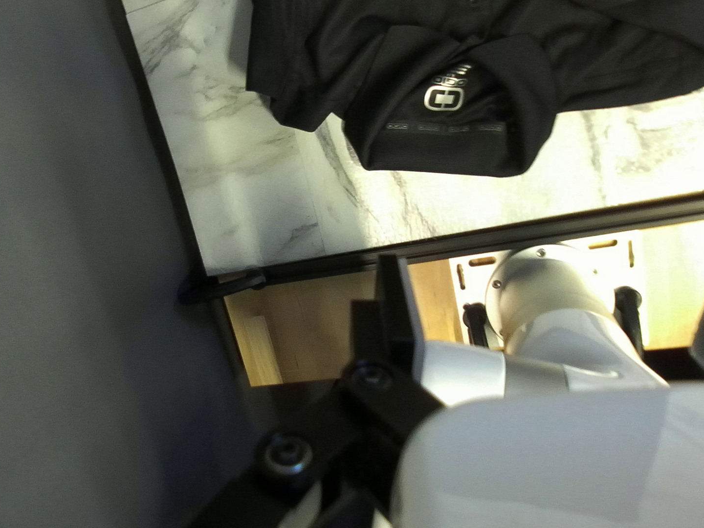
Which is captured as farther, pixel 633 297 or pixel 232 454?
pixel 232 454

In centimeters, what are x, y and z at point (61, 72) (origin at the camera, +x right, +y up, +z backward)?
(-28.5, 18.8, -51.2)

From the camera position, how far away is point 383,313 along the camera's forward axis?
115 mm

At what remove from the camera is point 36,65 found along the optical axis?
1.589 feet

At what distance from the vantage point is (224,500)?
85mm

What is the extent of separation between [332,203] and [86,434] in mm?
338

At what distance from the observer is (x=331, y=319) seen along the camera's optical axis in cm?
64.1

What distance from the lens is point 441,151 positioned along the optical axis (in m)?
0.538

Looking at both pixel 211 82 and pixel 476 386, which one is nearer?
pixel 476 386

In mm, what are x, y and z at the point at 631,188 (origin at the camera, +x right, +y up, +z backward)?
(269, 72, -521)

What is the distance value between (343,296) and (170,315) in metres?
0.207

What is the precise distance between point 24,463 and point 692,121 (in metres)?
0.647

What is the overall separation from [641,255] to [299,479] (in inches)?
21.30

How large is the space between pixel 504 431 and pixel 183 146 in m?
0.600

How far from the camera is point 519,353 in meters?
0.320

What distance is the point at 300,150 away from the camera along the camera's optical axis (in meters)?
0.582

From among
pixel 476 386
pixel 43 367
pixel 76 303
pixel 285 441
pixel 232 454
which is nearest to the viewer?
pixel 285 441

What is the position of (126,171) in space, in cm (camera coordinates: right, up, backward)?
(-25.0, 10.2, -58.0)

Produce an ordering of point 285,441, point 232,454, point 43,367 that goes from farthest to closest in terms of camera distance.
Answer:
point 232,454, point 43,367, point 285,441

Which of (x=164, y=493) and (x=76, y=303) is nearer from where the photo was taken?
(x=76, y=303)

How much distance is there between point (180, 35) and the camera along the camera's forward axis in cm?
57.3

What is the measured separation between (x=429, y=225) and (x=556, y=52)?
19.9cm

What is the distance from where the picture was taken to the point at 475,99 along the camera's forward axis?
52.3 cm
